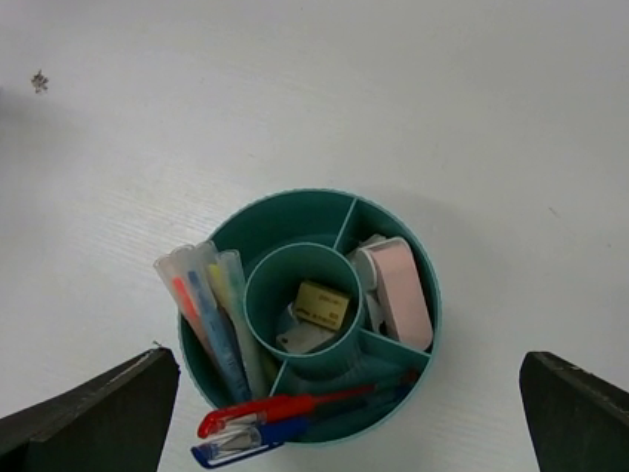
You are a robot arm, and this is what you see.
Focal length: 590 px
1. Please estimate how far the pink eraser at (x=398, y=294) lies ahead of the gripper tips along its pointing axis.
5.1 inches
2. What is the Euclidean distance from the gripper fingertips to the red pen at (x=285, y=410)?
6.5 inches
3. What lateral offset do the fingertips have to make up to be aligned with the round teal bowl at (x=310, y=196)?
left by 0.9 inches
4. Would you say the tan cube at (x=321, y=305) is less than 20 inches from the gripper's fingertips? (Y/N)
Y
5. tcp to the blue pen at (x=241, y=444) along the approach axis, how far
1.8 inches
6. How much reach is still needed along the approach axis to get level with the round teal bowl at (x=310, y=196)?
7.3 inches
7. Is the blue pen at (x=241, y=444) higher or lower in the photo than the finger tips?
lower
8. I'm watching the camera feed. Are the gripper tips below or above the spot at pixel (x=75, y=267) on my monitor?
below
